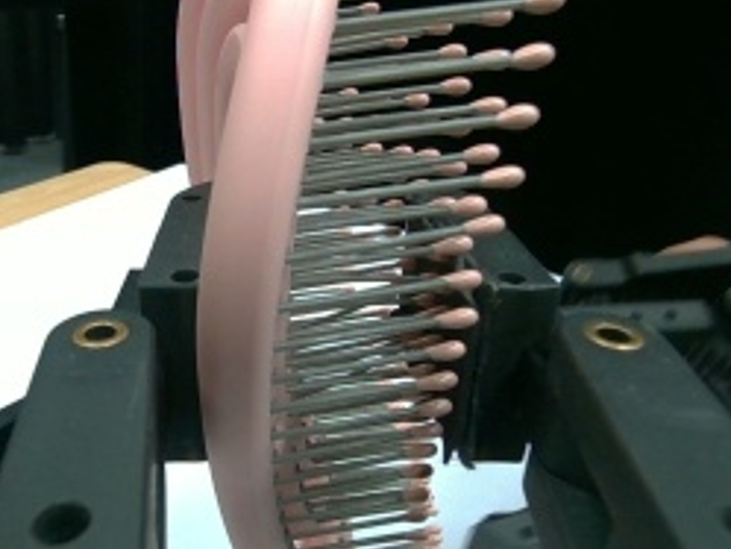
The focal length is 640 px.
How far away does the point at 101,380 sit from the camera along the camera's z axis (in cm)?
6.4

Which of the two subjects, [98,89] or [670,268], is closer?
[670,268]

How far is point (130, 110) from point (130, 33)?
171 mm

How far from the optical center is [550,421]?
0.274 feet

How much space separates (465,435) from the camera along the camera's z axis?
9.5cm

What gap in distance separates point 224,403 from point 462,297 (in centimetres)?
3.7

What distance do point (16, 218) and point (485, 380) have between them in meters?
0.520

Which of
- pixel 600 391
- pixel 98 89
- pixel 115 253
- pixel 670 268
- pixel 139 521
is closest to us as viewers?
pixel 139 521

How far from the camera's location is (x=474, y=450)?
0.095 meters

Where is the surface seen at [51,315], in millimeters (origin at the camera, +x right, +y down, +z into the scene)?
(-189, 25, 362)

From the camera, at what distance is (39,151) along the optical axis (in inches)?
89.42

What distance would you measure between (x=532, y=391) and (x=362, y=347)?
0.076 ft

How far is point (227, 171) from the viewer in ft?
0.220

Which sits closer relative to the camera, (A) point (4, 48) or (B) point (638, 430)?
(B) point (638, 430)

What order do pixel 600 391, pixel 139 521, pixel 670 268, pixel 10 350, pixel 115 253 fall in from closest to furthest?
pixel 139 521, pixel 600 391, pixel 670 268, pixel 10 350, pixel 115 253

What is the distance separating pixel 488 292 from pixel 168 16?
56.16 inches

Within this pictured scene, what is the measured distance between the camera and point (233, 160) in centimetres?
6.7

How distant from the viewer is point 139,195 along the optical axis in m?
0.540

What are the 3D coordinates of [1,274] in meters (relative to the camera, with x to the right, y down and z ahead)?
(-0.241, 0.000, 0.394)

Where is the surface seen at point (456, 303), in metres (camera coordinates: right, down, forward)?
(0.012, 0.004, 0.092)

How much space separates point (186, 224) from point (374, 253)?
30 mm

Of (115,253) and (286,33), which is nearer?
(286,33)

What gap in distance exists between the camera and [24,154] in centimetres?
223.2
